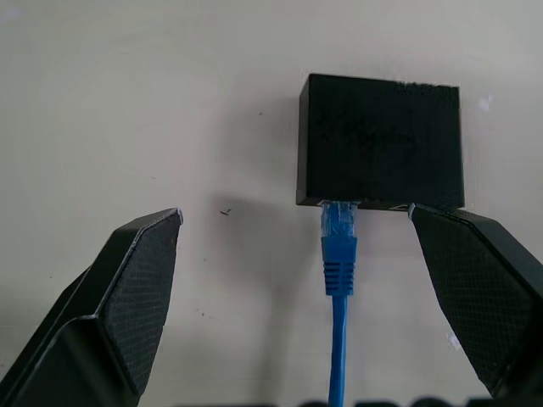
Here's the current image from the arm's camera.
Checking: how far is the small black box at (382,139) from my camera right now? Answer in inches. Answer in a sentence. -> The range from the camera to the small black box at (382,139) is 4.6 in.
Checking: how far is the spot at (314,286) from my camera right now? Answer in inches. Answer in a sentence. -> The range from the camera to the spot at (314,286) is 5.0 in.
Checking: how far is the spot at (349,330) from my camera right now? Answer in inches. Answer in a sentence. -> The range from the camera to the spot at (349,330) is 4.8 in.
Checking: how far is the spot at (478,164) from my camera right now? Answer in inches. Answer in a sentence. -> The range from the camera to the spot at (478,164) is 5.3 in.
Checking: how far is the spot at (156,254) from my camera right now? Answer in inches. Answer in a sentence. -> The range from the camera to the spot at (156,254) is 3.1 in.
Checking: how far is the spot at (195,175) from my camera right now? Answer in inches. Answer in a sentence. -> The range from the camera to the spot at (195,175) is 5.3 in.
